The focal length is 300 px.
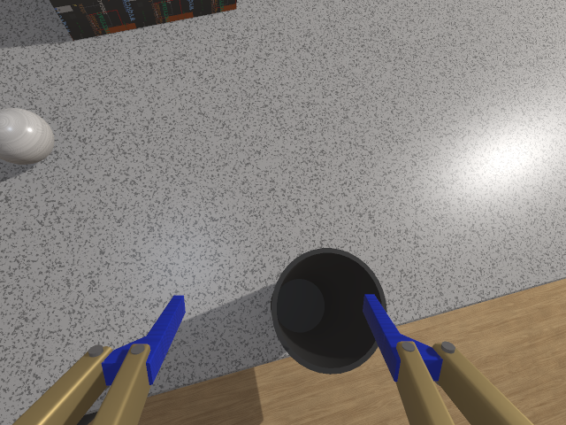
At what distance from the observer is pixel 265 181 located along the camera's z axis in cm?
28.4

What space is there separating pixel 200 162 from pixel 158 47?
0.432ft

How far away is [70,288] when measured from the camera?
233 millimetres

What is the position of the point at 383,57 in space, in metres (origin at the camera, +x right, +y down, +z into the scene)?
(0.116, -0.178, 0.350)

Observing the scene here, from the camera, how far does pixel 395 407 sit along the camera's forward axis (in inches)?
44.20

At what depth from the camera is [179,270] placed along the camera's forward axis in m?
0.250

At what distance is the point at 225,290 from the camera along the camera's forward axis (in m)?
0.252

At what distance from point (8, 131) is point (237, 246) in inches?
7.32

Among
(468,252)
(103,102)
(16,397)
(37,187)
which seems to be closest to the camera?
(16,397)

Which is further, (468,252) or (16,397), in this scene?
(468,252)

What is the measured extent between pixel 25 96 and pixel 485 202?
0.454 metres

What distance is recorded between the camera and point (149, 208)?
0.851 ft

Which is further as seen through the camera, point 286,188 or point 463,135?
point 463,135

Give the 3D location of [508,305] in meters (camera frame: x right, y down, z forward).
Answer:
(0.980, 0.401, 1.314)

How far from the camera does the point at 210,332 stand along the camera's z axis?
0.241m

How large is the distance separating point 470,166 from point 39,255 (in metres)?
0.412

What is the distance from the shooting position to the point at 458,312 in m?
1.266
